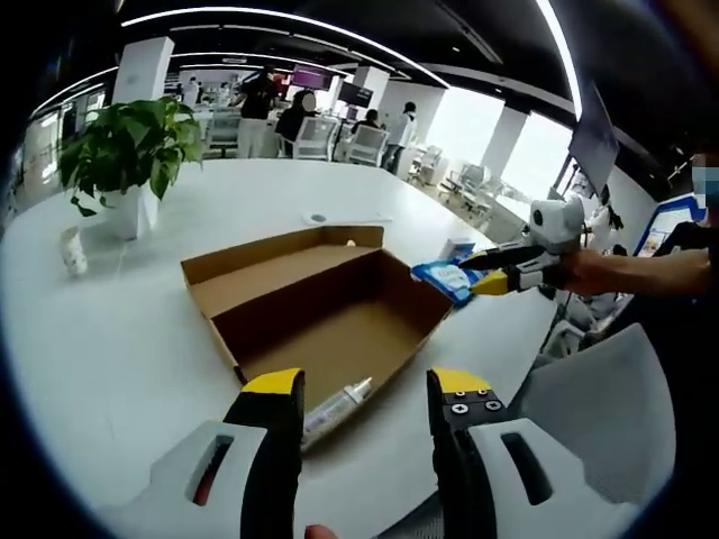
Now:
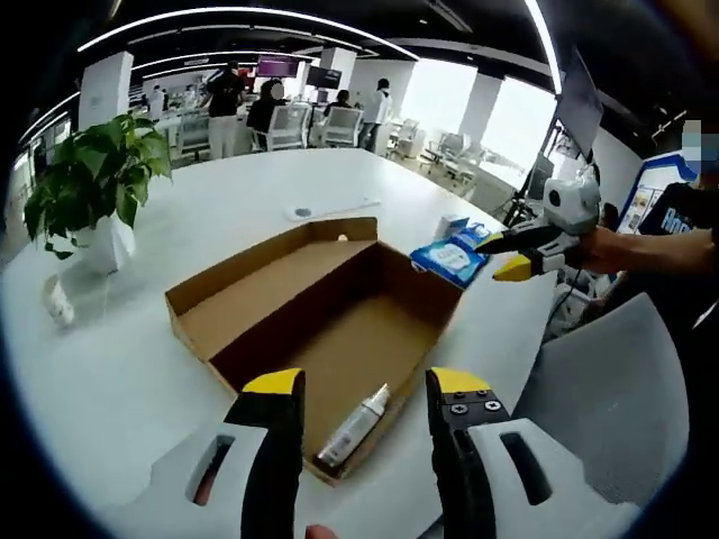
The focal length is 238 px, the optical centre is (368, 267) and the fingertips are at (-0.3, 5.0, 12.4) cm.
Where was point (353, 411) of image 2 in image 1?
[333, 394]
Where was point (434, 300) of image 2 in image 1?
[427, 309]
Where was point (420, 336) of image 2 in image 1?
[409, 341]
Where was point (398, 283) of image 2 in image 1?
[396, 293]
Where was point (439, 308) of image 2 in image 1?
[430, 317]
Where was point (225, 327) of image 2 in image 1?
[232, 296]
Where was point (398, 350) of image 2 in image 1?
[385, 351]
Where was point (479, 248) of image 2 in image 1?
[465, 263]
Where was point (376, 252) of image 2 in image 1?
[379, 257]
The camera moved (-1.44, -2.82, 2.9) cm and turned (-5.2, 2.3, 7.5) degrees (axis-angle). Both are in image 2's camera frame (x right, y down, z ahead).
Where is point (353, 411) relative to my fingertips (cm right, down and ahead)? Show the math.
Same point in image 1: (333, 394)
Lens distortion: too large to triangulate
Depth ≈ 24.2 cm
Right of the camera ≈ -1.7 cm
Down from the camera ≈ 16.9 cm
Offset = (right, down, depth) − fingertips = (-1.7, 16.9, 24.2) − (-0.3, 5.0, 12.4) = (-1.4, 11.9, 11.8) cm
Would closing now pinch that exact spot? no
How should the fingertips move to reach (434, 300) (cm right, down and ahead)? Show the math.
Same point in image 1: (427, 309)
Lens distortion: small
Corrected for the turn = (427, 309) rotated by (5.2, -2.3, -7.5) degrees = (420, 280)
Shift in y = 280 − 300 = -20 px
Pixels from centre = 280 − 267 = 13 px
Depth = (focal length × move down − pixels from centre × move ahead) ÷ shift = (238 × (-2.82) − 13 × 2.9) ÷ (-20) = (-671.16 − 37.7) ÷ (-20) = -708.86 ÷ (-20) = 35.4 cm
Right of the camera ≈ 10.2 cm
Down from the camera ≈ 5.1 cm
Offset = (right, down, depth) − fingertips = (10.2, 5.1, 35.4) − (-0.3, 5.0, 12.4) = (10.5, 0.1, 23.0) cm
Would closing now pinch that exact spot? no
